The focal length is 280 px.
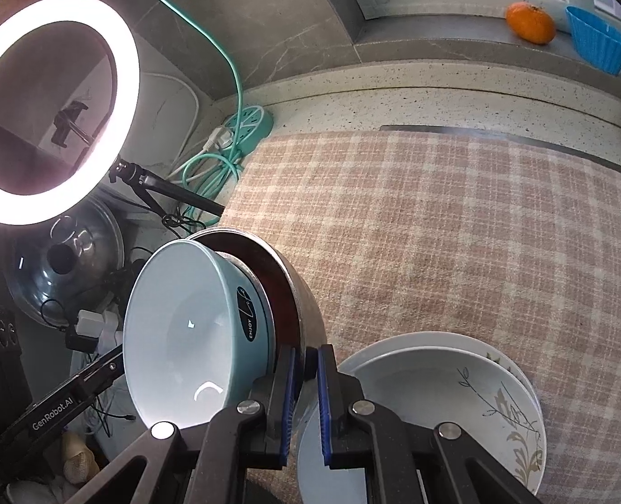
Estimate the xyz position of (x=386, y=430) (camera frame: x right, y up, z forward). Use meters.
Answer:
(0.021, -0.047, 0.062)

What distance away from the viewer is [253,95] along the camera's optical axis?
0.499 meters

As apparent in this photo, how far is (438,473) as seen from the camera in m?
0.049

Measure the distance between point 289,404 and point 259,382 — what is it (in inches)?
0.68

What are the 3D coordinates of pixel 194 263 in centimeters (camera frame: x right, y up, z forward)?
(-5.6, -0.5, 12.8)

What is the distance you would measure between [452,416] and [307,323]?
142 millimetres

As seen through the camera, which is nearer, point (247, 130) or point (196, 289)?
point (196, 289)

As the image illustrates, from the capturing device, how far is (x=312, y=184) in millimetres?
331

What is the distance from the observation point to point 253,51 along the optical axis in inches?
15.67

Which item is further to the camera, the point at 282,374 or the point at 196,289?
the point at 196,289

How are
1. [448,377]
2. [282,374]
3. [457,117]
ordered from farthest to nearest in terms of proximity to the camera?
[457,117] > [448,377] > [282,374]

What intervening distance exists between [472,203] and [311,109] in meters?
0.332

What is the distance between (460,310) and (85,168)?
16.73 inches

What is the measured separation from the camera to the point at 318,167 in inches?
13.33

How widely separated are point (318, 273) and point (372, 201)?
0.093 meters

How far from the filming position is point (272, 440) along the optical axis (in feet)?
0.212

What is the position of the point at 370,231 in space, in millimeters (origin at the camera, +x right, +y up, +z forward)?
(59, 21, 272)

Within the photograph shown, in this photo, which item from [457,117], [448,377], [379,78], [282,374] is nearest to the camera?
[282,374]

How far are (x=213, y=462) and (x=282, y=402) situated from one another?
3.4 cm

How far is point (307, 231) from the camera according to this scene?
1.007 feet

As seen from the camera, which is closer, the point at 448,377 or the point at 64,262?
the point at 448,377

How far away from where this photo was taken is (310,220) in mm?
311

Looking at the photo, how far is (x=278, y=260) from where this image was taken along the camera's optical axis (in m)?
0.133
